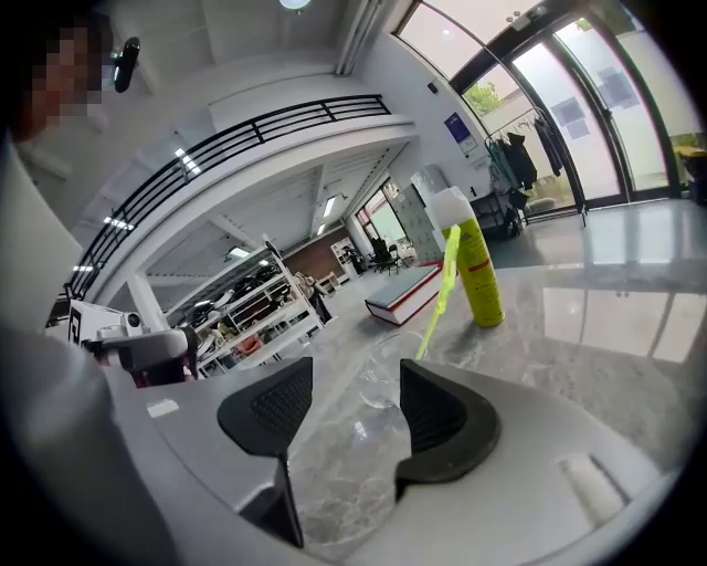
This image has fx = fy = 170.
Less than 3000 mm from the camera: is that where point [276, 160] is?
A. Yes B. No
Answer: A
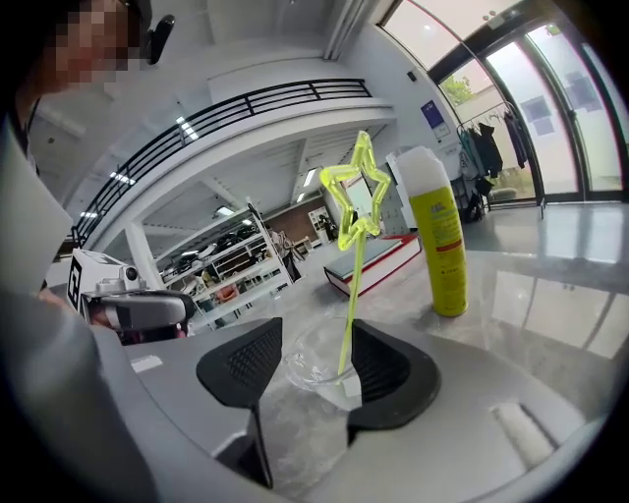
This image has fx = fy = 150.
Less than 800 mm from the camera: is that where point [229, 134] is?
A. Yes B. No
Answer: B
